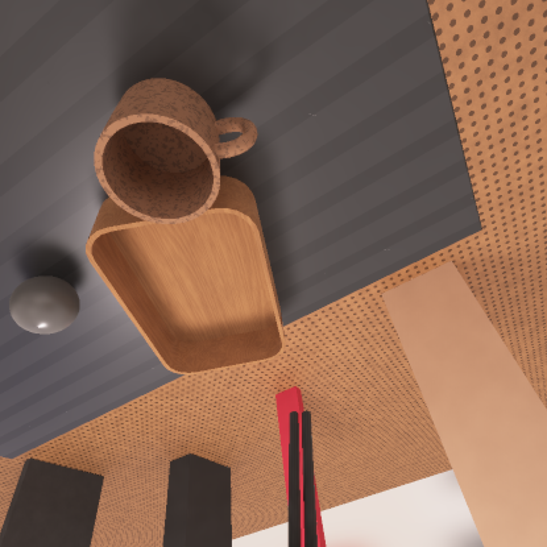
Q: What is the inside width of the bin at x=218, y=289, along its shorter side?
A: 13.4 cm
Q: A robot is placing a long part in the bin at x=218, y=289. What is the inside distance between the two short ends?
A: 21.1 cm
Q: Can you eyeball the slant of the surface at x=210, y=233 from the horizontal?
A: 0 degrees
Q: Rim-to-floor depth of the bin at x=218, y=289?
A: 4.6 cm
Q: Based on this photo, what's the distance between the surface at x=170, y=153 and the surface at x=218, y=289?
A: 15.8 cm
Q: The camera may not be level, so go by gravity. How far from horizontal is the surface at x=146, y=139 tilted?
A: 0 degrees
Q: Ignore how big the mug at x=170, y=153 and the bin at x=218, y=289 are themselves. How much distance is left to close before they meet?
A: 0.5 cm
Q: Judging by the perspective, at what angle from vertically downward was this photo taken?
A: 43 degrees
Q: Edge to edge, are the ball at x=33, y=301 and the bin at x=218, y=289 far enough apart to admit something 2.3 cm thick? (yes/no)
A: yes
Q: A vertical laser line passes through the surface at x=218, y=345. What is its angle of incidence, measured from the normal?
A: 90 degrees
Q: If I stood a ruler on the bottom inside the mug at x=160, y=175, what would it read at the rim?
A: 6.5 cm
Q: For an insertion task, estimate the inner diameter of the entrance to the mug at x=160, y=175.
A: 6.8 cm
